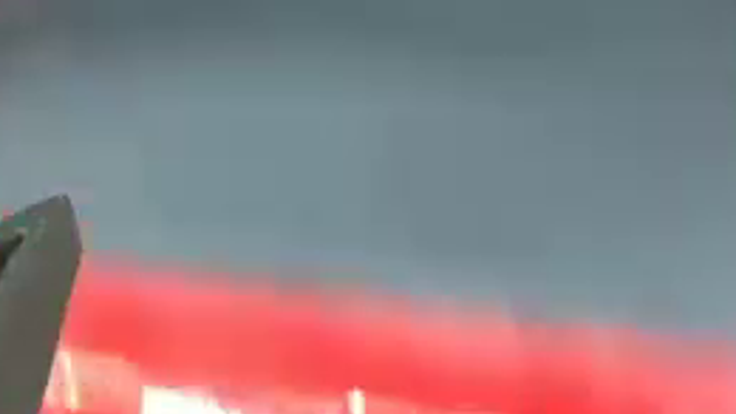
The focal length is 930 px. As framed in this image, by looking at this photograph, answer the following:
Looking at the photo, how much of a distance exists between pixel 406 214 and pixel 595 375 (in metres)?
0.09

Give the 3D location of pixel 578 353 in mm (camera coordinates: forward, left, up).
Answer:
(313, -72, -50)

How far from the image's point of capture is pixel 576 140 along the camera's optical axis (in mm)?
383

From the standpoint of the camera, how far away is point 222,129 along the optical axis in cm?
38.9

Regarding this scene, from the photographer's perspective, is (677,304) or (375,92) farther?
(375,92)

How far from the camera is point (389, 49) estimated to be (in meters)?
0.43

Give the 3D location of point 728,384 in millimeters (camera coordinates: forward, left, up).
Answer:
(310, -122, -60)

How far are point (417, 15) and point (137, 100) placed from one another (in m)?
0.14

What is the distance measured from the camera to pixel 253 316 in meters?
0.33

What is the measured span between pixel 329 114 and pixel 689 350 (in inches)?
6.85

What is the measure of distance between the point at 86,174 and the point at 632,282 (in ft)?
0.70

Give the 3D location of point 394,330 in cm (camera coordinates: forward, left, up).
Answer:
(32.4, -1.0, -4.3)

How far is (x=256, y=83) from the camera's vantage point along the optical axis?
1.347 ft

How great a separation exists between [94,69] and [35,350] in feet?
1.08

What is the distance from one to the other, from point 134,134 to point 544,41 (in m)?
0.19

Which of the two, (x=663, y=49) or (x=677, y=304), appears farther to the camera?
(x=663, y=49)

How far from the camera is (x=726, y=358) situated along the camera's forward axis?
30.8 cm

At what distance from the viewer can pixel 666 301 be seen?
12.70 inches

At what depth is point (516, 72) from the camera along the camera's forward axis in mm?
416

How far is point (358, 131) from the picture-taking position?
38.7 centimetres

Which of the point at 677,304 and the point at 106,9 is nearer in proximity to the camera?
the point at 677,304
